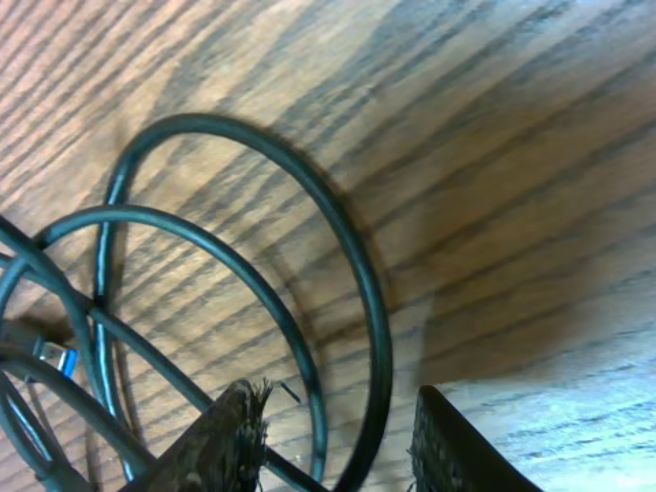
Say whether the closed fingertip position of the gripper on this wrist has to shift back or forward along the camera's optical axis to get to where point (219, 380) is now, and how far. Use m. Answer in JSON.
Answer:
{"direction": "forward", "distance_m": 0.036}

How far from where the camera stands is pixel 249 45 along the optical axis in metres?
0.10

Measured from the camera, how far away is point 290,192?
0.339 feet

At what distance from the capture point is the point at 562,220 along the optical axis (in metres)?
0.08

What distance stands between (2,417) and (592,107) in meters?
0.20

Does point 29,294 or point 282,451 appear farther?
point 29,294

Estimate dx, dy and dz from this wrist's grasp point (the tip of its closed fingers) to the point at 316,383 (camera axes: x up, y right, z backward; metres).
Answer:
(-0.001, -0.006, -0.020)

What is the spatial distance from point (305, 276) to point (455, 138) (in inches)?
1.87

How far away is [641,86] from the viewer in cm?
7.2

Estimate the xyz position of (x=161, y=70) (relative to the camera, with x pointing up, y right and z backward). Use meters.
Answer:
(0.042, -0.040, -0.107)

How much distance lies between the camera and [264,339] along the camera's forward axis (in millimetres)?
119

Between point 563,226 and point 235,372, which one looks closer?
point 563,226

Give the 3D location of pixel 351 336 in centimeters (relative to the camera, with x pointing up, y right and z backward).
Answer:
(-2.2, 0.6, -10.8)

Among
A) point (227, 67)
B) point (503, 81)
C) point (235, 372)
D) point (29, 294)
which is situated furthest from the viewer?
point (29, 294)

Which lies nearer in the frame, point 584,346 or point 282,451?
point 584,346

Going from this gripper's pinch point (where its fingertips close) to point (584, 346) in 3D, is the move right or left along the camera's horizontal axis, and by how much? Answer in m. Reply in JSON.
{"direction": "right", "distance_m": 0.049}

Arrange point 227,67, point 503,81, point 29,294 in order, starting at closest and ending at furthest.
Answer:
point 503,81 → point 227,67 → point 29,294

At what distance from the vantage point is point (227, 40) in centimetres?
9.9

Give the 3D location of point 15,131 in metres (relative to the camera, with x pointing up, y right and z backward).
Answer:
(0.034, -0.092, -0.133)

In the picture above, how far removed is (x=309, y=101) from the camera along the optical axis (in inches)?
3.75

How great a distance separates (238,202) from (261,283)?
0.02 metres

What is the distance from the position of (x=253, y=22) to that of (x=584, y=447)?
0.12 m

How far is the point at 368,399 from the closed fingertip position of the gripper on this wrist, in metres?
0.02

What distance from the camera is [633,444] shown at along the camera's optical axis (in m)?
0.09

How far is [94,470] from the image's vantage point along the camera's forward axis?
171 mm

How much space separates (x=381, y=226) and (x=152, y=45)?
2.75 inches

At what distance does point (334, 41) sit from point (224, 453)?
0.08m
